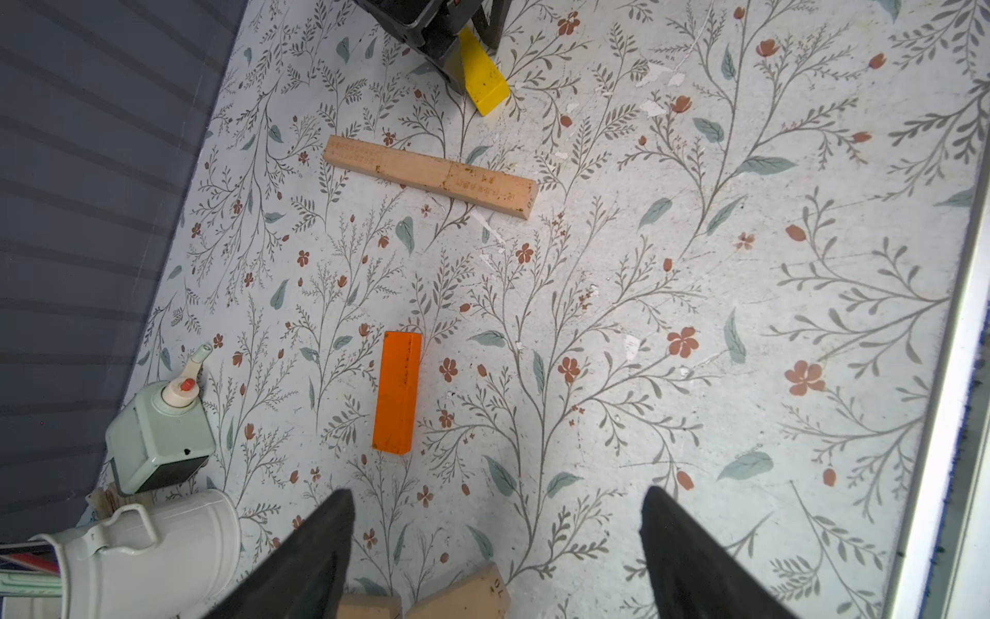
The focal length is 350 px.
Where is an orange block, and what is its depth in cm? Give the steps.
Pixel: (397, 391)
Edge pixels: (378, 390), (417, 395)
Apparent span = √((417 - 378)² + (395 - 390)²) = 39 px
Physical span ≈ 3.2 cm
Depth = focal length × physical span / apparent span = 350 × 3.2 / 39 = 28.7 cm
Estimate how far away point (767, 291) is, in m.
0.206
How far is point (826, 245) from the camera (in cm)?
19.9
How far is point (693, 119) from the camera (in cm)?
23.4
